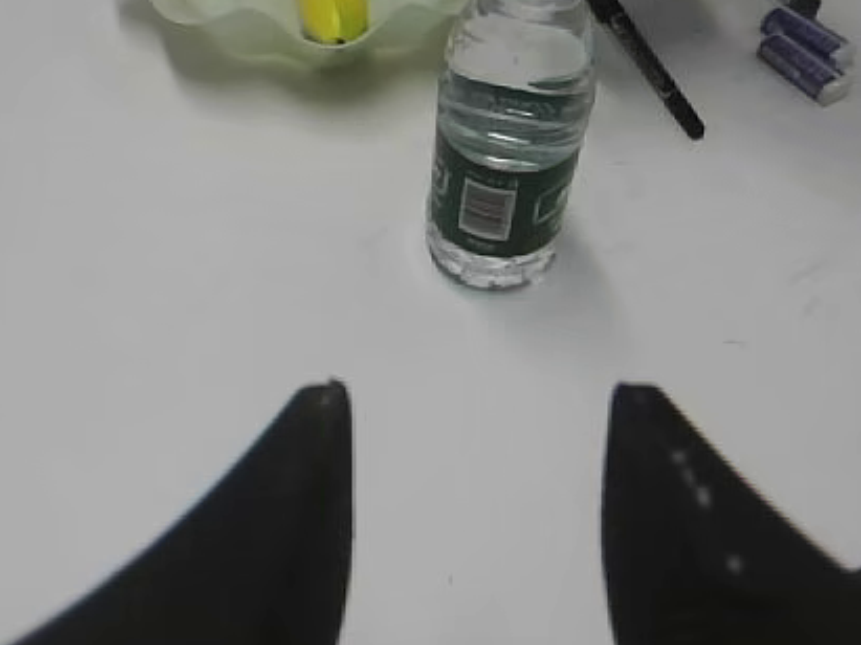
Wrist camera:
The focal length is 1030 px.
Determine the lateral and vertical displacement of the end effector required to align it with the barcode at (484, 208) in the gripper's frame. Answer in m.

It's 0.007 meters right and 0.077 meters down in the gripper's frame.

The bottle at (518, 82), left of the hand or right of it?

The answer is right.

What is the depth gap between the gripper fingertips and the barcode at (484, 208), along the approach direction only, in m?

0.270 meters or so.

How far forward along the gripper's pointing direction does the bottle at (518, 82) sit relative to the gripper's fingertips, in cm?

Still 24.8 centimeters.

